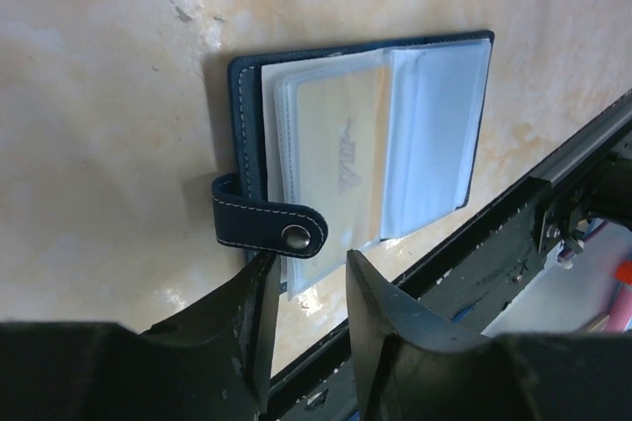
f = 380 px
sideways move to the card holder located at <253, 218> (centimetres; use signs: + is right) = -2
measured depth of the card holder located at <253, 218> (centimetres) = 13
